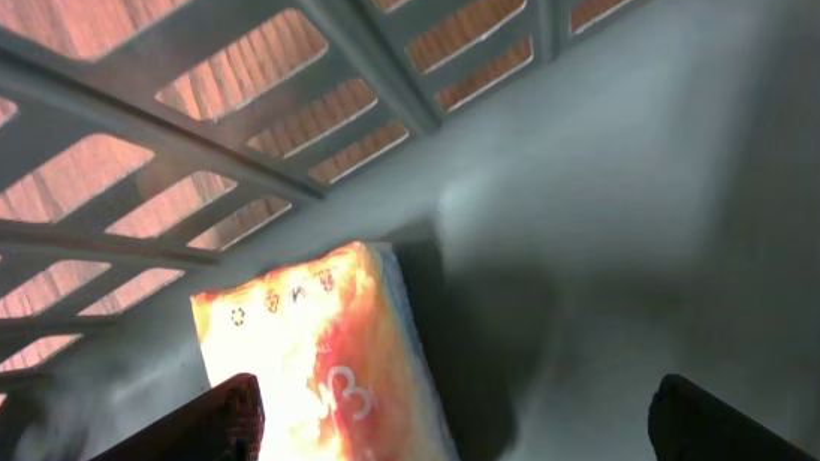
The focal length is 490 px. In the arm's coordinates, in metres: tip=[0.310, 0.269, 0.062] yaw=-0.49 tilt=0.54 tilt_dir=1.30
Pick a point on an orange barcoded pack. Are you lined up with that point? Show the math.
Orange barcoded pack: at (310, 327)
Where the gripper would land: (470, 359)
Offset right in the image ≈ -0.036 m
Offset up in the image ≈ 0.012 m
Image right, in the arm's axes = (cos(yaw), sin(yaw)) = (cos(-0.49), sin(-0.49)) = (0.882, -0.471)
Image up, in the arm's axes = (-sin(yaw), cos(yaw)) = (0.471, 0.882)
Move = offset right * image right + offset up * image up = -0.036 * (0.882, -0.471) + 0.012 * (0.471, 0.882) = (-0.026, 0.028) m
New position = tip + move = (0.310, 0.269) + (-0.026, 0.028) = (0.284, 0.297) m
Length of the move = sqrt((-0.026)^2 + 0.028^2) = 0.038 m
Lined up (within 0.02 m)? 0.038 >= 0.02, so no
